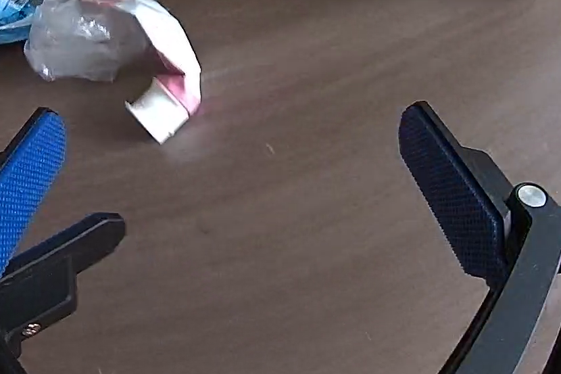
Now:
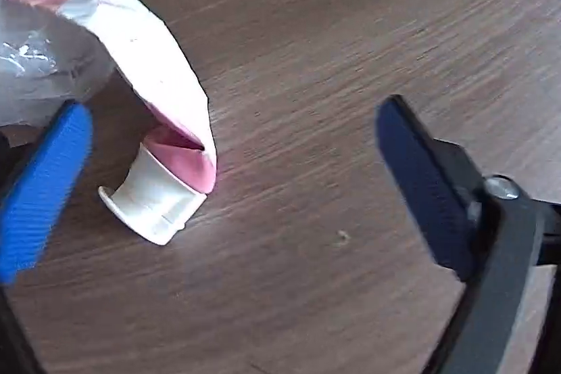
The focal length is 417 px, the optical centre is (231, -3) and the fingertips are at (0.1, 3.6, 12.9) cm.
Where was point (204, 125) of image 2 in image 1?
[193, 71]
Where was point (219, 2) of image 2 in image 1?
[222, 13]
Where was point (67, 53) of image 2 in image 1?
[119, 28]
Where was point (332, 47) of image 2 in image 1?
[290, 40]
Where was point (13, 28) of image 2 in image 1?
[85, 14]
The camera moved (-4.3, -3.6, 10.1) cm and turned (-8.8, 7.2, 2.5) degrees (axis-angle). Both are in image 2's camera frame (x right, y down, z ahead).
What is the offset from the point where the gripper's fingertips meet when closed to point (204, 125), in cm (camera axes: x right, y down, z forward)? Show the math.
In image 1: (193, 71)
Lens distortion: small
Corrected for the turn = (193, 71) rotated by (8.8, -7.2, -2.5) degrees = (142, 10)
Shift in y = 10 - 125 = -115 px
Pixels from centre = 10 - (-3) = 13 px
Depth = (focal length * move down - pixels from centre * move ahead) / shift = (417 * (-3.6) - 13 * 10.1) / (-115) = (-1501.2 - 131.3) / (-115) = -1632.5 / (-115) = 14.2 cm
Right of the camera ~ -1.0 cm
Down from the camera ~ 4.5 cm
Offset = (right, down, depth) - fingertips = (-1.0, 4.5, 14.2) - (0.1, 3.6, 12.9) = (-1.1, 0.9, 1.3) cm
Would the fingertips close on that exact spot? maybe
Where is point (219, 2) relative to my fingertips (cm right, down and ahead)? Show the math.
In image 1: (222, 13)
Lens distortion: small
Corrected for the turn = (222, 13) rotated by (8.8, -7.2, -2.5) degrees = (168, -50)
Shift in y = -50 - 2 = -52 px
Pixels from centre = -50 - (-3) = -47 px
Depth = (focal length * move down - pixels from centre * move ahead) / shift = (417 * (-3.6) - (-47) * 10.1) / (-52) = (-1501.2 - (-474.7)) / (-52) = -1026.5 / (-52) = 19.7 cm
Right of the camera = (x - centre x) * depth / focal length = (219 - 231) * 19.7 / 417 = -0.6 cm
Down from the camera = (y - centre y) * depth / focal length = (2 - (-3)) * 19.7 / 417 = 0.2 cm
Offset = (right, down, depth) - fingertips = (-0.6, 0.2, 19.7) - (0.1, 3.6, 12.9) = (-0.7, -3.4, 6.8) cm
Would the fingertips close on that exact spot? no
